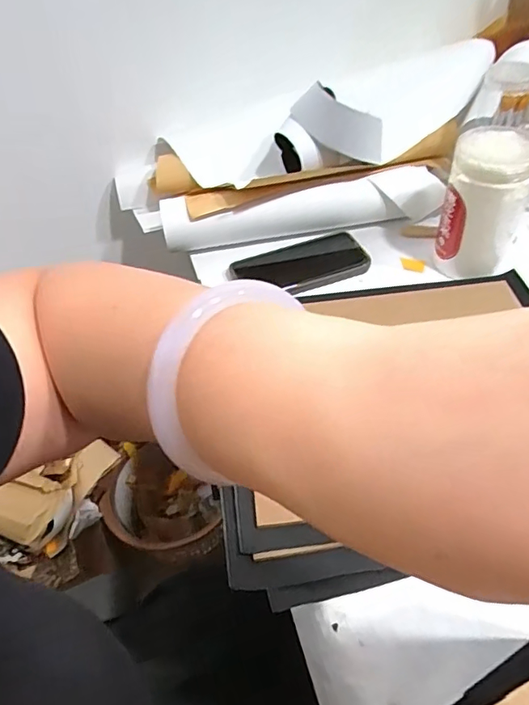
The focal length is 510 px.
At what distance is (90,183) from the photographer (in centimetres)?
82.2

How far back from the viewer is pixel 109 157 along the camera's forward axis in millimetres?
752

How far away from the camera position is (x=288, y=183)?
60.6cm

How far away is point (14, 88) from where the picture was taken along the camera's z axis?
1.863ft

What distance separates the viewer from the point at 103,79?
54.8 centimetres

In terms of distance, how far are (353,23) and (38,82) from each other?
395 mm

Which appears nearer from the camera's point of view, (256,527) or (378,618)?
(378,618)

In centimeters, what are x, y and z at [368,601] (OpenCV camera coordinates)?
(7.5, 18.0, 36.5)

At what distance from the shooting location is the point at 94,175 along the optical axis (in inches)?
31.43

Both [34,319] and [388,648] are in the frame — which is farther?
[388,648]

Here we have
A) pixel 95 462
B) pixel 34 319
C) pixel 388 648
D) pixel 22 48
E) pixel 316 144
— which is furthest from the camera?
pixel 95 462

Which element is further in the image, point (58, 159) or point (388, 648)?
point (58, 159)

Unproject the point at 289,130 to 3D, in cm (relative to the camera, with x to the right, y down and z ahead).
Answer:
(3.0, -26.6, 60.6)

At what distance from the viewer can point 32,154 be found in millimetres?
742

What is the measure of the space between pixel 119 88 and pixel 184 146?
0.584ft

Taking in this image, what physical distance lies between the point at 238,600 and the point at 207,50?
0.577 meters

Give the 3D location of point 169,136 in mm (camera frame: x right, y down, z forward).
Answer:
(-134, -306, 714)

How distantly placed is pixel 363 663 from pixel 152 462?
742 mm

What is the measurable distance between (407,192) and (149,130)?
358 mm

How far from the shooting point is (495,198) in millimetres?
506

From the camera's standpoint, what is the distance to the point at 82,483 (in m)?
0.795

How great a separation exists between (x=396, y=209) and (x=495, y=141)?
0.147 metres

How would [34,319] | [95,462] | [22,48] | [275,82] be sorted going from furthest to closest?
1. [95,462]
2. [275,82]
3. [22,48]
4. [34,319]
